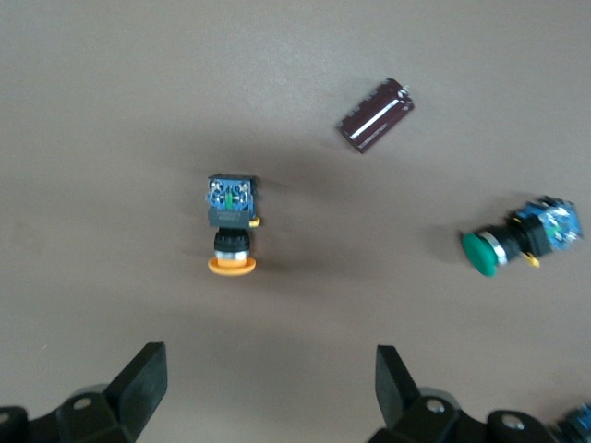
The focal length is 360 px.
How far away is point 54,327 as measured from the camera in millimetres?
346

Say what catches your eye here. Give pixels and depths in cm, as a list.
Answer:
- yellow button [231, 233]: 28.5 cm

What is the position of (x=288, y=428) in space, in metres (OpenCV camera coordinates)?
(-0.010, 0.215, 0.370)

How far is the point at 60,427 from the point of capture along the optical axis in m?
0.10

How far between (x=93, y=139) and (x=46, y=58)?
68mm

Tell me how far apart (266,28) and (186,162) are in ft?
0.40

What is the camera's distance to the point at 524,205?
0.964ft

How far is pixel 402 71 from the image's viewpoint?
26.9cm

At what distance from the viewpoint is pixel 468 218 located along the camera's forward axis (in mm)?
299

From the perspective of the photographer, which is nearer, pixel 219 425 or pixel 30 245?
pixel 30 245

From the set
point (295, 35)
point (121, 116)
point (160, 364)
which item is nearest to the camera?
point (160, 364)

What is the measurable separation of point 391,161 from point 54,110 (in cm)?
27.6

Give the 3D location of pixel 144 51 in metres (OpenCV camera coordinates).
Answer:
(-0.118, -0.132, 0.272)

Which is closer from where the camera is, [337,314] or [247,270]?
[247,270]

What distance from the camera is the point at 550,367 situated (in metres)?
0.34

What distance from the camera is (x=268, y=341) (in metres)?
0.34

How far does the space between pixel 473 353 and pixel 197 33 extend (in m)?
0.37

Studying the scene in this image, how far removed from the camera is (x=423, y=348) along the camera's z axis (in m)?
0.34
